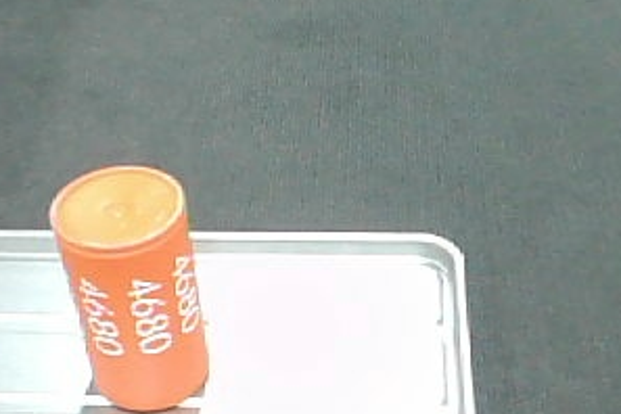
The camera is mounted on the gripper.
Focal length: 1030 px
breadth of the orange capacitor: 4.1 centimetres.
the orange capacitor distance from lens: 34.6 centimetres.
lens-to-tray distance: 38.7 centimetres.
